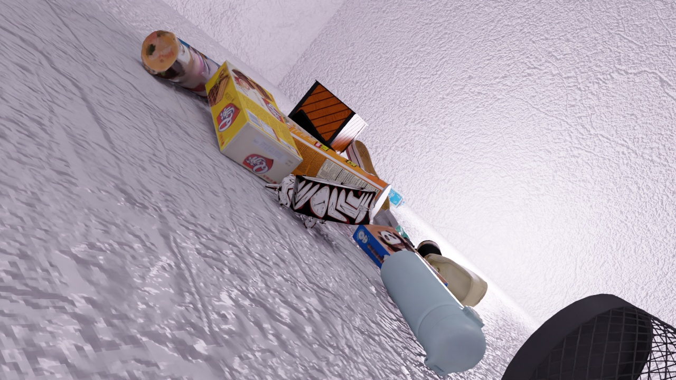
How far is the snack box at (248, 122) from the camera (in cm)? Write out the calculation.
Edge pixels: (219, 67), (277, 183)
True span parallel to the image plane ≈ 20.6 cm
Span in the image = sqrt((277 - 219)^2 + (183 - 67)^2) = 130 px
Focal length ≈ 480 px
Depth = focal length * true span / span in the image = 480 * 20.6 / 130 = 76.1 cm
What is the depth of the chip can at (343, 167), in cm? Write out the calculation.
Edge pixels: (285, 121), (389, 191)
True span parallel to the image plane ≈ 21.6 cm
Span in the image = sqrt((389 - 285)^2 + (191 - 121)^2) = 125 px
Depth = focal length * true span / span in the image = 480 * 21.6 / 125 = 82.9 cm
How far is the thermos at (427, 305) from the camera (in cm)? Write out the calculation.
Edge pixels: (405, 250), (468, 369)
True span parallel to the image plane ≈ 16.5 cm
Span in the image = sqrt((468 - 405)^2 + (369 - 250)^2) = 135 px
Depth = focal length * true span / span in the image = 480 * 16.5 / 135 = 58.7 cm
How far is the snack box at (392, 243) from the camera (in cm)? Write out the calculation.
Edge pixels: (353, 233), (448, 283)
True span parallel to the image plane ≈ 17.4 cm
Span in the image = sqrt((448 - 353)^2 + (283 - 233)^2) = 107 px
Depth = focal length * true span / span in the image = 480 * 17.4 / 107 = 78.1 cm
